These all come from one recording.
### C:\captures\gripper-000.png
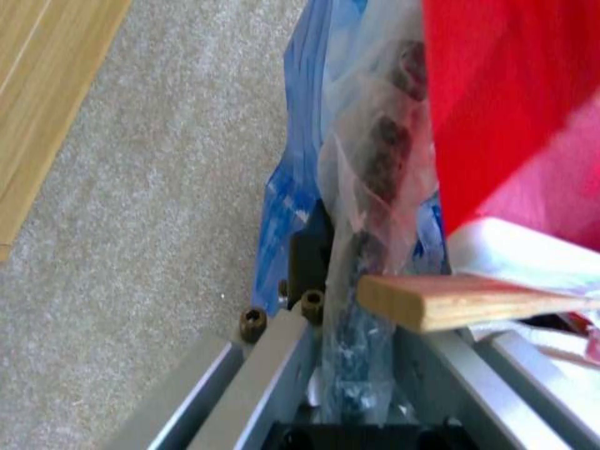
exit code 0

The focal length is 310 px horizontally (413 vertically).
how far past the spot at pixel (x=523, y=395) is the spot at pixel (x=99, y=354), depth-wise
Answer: Approx. 298 mm.
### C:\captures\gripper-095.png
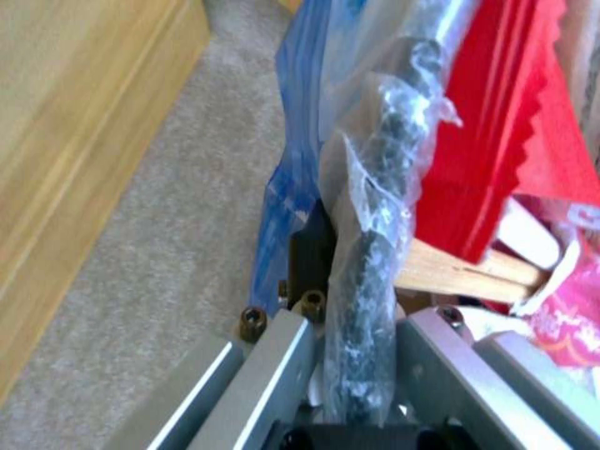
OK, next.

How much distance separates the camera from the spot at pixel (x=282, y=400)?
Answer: Approx. 79 mm.
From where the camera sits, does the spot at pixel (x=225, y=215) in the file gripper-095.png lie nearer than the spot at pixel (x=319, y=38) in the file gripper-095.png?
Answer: No.
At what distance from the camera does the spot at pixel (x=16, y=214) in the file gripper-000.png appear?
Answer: Approx. 365 mm.
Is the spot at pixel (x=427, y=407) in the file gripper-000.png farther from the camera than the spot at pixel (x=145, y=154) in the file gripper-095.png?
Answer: No.
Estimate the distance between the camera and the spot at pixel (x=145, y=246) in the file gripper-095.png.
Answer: Approx. 405 mm.
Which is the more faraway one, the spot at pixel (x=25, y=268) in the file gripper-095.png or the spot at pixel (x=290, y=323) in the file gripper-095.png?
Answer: The spot at pixel (x=25, y=268) in the file gripper-095.png.
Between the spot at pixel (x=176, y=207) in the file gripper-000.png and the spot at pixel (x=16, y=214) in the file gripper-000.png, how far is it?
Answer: Approx. 187 mm.
